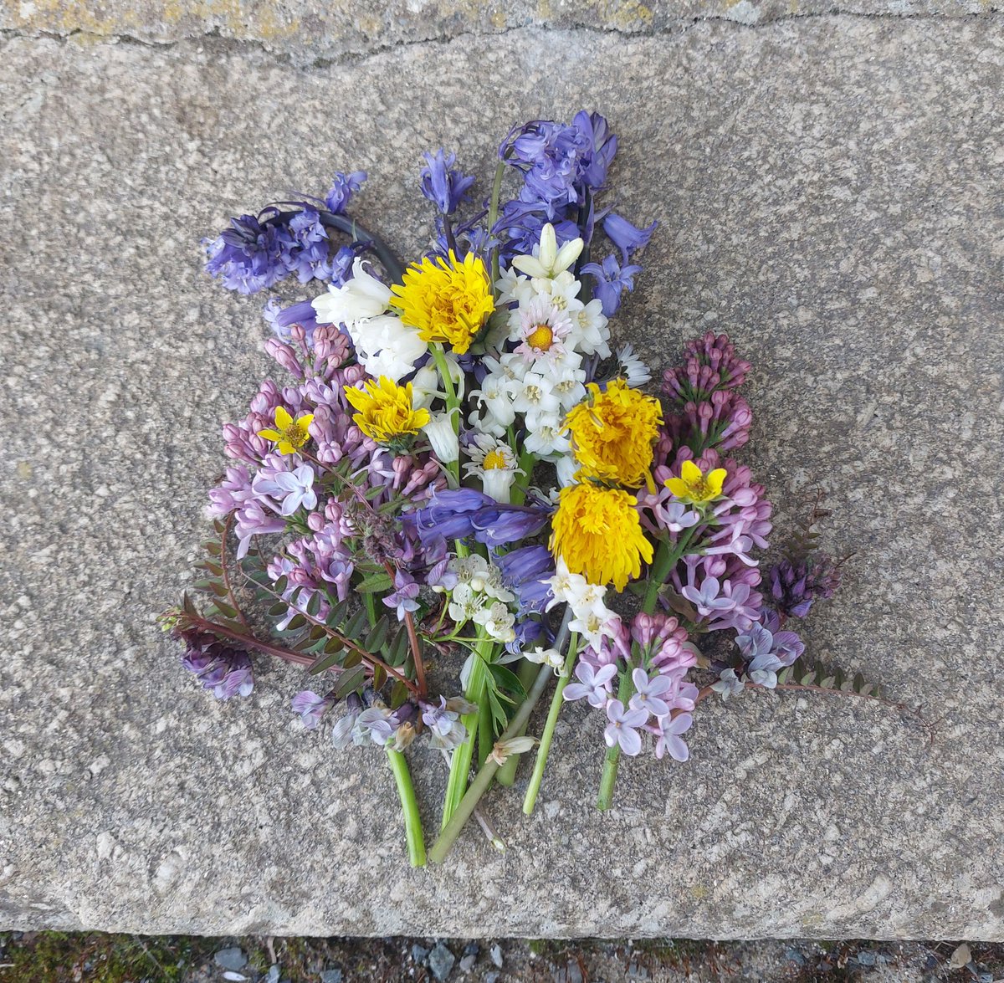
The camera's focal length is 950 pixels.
| greater camera distance (pixel [880, 149], the thin green stalk at [627, 683]) | pixel [880, 149] |
| the bouquet of wildflowers at [489, 489] camera depth (centimetres) | 33.0 |
| pixel [800, 453] camera depth (centimetres) | 37.8 |
| pixel [868, 398] distance from lens (centimetres) | 38.0 |
| pixel [972, 654] observed depth (centimetres) | 36.8 |
